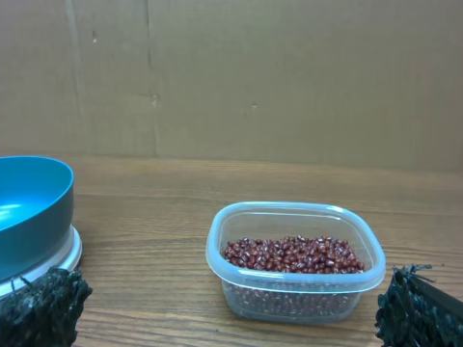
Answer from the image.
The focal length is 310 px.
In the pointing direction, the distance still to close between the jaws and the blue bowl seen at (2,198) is 247 mm.
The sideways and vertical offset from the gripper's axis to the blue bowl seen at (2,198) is 279 mm to the left and 109 mm down.
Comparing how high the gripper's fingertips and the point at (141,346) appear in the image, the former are higher.
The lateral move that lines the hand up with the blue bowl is 279 mm to the left.
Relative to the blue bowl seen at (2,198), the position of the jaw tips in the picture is lower.
